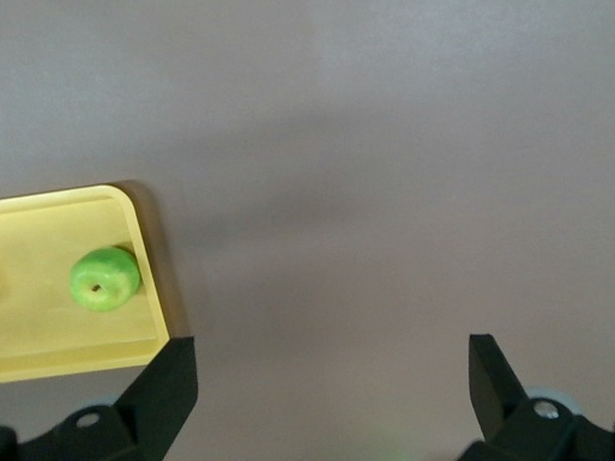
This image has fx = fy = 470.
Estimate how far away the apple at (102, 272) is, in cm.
59.9
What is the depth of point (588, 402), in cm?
68.4
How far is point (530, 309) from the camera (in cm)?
65.1
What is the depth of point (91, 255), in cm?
59.3
